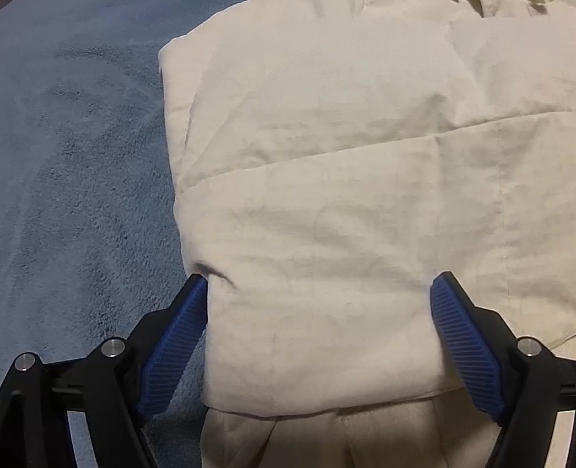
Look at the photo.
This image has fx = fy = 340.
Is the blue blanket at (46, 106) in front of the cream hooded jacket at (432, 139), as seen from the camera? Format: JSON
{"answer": false}
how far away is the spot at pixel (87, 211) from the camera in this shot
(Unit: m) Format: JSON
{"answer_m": 0.179}
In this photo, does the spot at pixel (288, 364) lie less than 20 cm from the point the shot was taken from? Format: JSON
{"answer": true}
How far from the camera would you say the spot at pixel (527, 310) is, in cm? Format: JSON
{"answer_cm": 10.1}
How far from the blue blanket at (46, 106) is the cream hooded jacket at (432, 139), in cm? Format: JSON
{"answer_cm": 31.1}
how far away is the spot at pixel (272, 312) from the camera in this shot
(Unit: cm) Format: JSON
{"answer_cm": 11.2}
